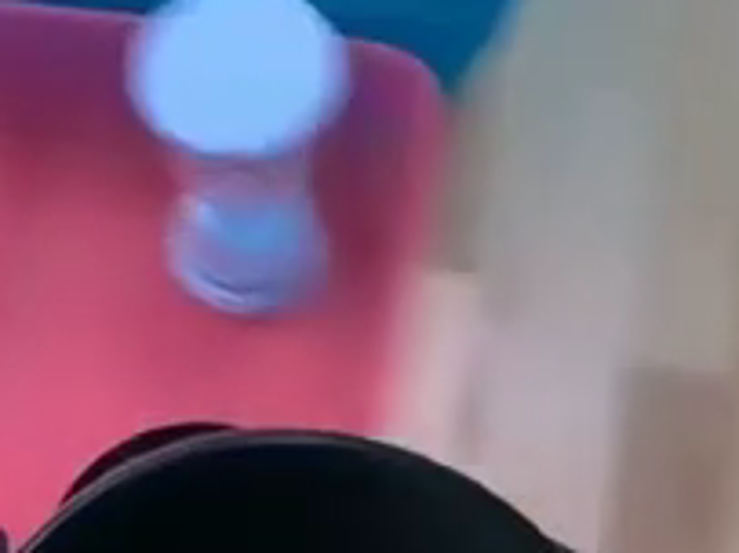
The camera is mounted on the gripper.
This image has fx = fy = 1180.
So how far away from us is the spot at pixel <212, 318> in this picture?
Answer: Roughly 0.352 m
So how far away from us is the spot at pixel <89, 67> in this picture?
Answer: Roughly 0.345 m
So how far away from us is the spot at pixel <671, 292> in this picture?
Answer: Roughly 0.363 m
So how far away from us is the spot at pixel <132, 347> in this picture?
Answer: Roughly 0.347 m
So how far away from us is the spot at pixel <398, 398> in this picture?
Answer: Roughly 0.347 m
So how far away from us is the spot at pixel <540, 191> in this picture?
Answer: Roughly 0.373 m
I want to know how far the spot at pixel <20, 121> is from the camera.
Answer: Roughly 0.369 m
The spot at pixel <671, 292> is how far from the spot at pixel <20, 121>?
Answer: Roughly 0.204 m
